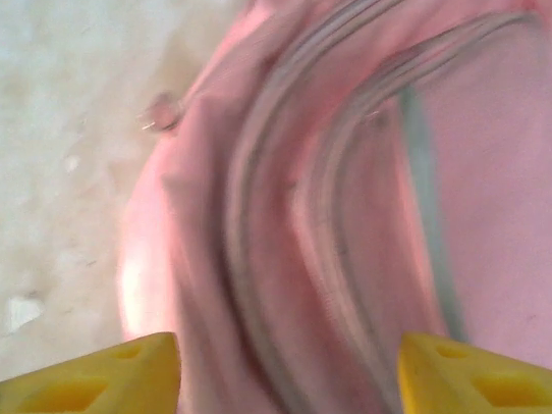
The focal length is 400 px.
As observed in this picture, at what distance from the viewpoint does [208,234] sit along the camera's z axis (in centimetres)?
12.9

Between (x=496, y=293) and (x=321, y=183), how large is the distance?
0.13 metres

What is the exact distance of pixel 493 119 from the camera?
0.17 meters

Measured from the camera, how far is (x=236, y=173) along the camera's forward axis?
130 millimetres

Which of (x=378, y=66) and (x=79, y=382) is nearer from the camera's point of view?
(x=79, y=382)

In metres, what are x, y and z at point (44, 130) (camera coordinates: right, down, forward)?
(-0.088, -0.029, 0.154)

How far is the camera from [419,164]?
144mm

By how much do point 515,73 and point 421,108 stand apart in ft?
0.22

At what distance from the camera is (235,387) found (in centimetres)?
13.8

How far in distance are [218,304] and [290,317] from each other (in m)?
0.03

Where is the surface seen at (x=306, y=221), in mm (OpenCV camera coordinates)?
(10, 5, 137)

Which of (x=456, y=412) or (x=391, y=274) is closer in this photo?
(x=456, y=412)

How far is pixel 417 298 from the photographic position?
6.22 inches

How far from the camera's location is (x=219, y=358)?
132mm

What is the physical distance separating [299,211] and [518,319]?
0.17 meters

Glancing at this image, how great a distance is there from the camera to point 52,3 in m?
0.15

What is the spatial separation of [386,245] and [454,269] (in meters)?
0.06

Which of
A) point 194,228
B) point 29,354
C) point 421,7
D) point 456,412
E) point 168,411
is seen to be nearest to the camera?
point 456,412

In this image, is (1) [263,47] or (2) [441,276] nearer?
(1) [263,47]

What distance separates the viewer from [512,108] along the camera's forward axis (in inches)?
6.98

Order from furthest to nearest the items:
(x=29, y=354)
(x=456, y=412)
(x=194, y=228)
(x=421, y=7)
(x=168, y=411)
(x=29, y=354) → (x=421, y=7) → (x=194, y=228) → (x=168, y=411) → (x=456, y=412)

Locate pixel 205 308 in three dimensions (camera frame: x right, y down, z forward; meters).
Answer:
(-0.022, 0.032, 0.128)

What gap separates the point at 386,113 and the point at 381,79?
0.01 meters
